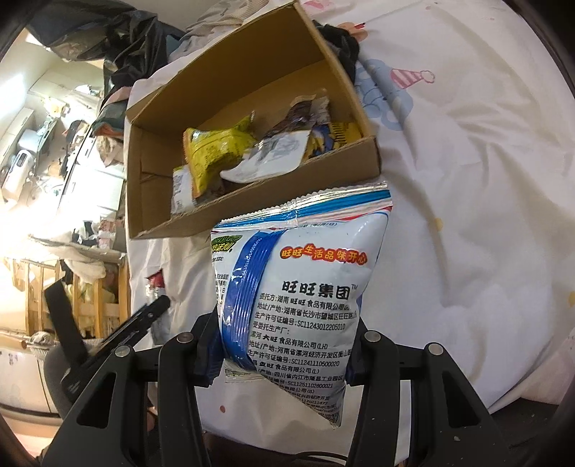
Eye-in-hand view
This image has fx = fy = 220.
Calculate the distance from pixel (267, 364) to pixel (343, 355). (in metres) Roughly is fine. Answer: 0.03
Depth to pixel (123, 282), please. (in metres) Roughly is fine. Answer: 1.28
How far away does pixel (267, 364) sit from the point where this was shot (metres)? Roughly is fine. Answer: 0.08
Which sits further from the lens, pixel (343, 355) or pixel (175, 280)? Answer: pixel (175, 280)
Now find how far pixel (123, 282) is from pixel (254, 426). (in metres) Roughly is fine. Answer: 1.55
closer to camera: pixel (254, 426) or pixel (192, 360)? Answer: pixel (192, 360)
Less than 3.2 meters from the camera: is that where pixel (95, 180) is? Answer: Yes
